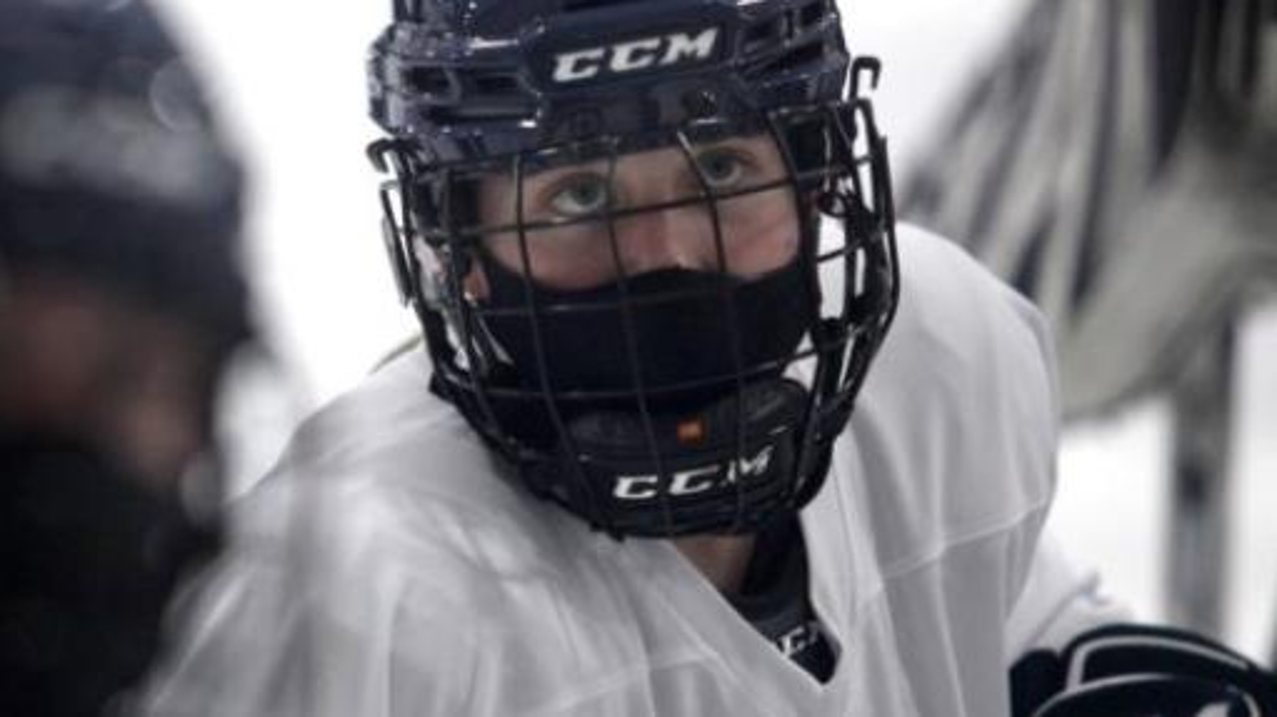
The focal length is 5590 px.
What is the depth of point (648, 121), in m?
2.498
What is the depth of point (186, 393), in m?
1.941
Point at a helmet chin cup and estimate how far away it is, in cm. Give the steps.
Location: (683, 463)
Edges: (531, 485), (808, 443)
Apparent size = sqrt((808 - 531)^2 + (485 - 443)^2) = 280 px
Actual size: about 12.4 cm
Distance from the camera = focal length * actual size / apparent size = 5590 * 12.4 / 280 = 247.6 cm
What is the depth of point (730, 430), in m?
2.468
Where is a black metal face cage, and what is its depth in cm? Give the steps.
Location: (645, 430)
Edges: (426, 346), (890, 311)
Apparent size = sqrt((890 - 426)^2 + (346 - 311)^2) = 465 px
Actual size: about 20.9 cm
Distance from the camera = focal length * actual size / apparent size = 5590 * 20.9 / 465 = 251.2 cm
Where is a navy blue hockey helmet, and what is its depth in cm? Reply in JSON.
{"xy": [603, 86], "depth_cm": 249.6}
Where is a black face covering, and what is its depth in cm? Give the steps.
Location: (650, 333)
Edges: (493, 336), (808, 328)
Apparent size = sqrt((808 - 493)^2 + (336 - 328)^2) = 315 px
Actual size: about 14.0 cm
Distance from the camera = focal length * actual size / apparent size = 5590 * 14.0 / 315 = 248.4 cm
